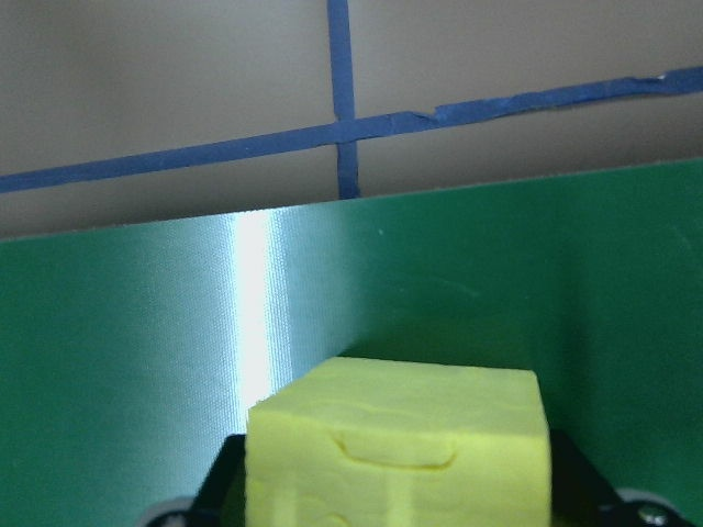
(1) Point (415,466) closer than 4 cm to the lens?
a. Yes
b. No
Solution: b.
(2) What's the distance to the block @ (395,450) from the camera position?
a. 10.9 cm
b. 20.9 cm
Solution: a.
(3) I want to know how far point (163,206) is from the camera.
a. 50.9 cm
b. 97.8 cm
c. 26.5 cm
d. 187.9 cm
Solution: c.
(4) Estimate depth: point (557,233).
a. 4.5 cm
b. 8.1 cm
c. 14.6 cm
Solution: c.
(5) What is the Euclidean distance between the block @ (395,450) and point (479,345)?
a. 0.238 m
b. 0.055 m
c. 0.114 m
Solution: b.
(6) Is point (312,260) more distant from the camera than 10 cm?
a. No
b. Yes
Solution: b.
